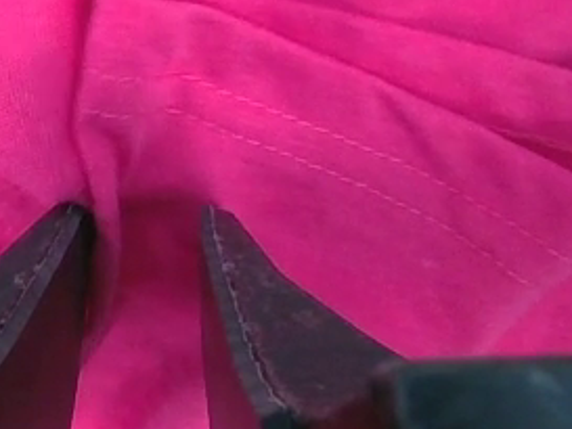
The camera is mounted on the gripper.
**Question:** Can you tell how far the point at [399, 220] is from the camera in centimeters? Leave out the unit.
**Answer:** 15.5

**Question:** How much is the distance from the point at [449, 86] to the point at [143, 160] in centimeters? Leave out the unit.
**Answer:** 5.6

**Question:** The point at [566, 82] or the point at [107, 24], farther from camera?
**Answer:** point at [566, 82]

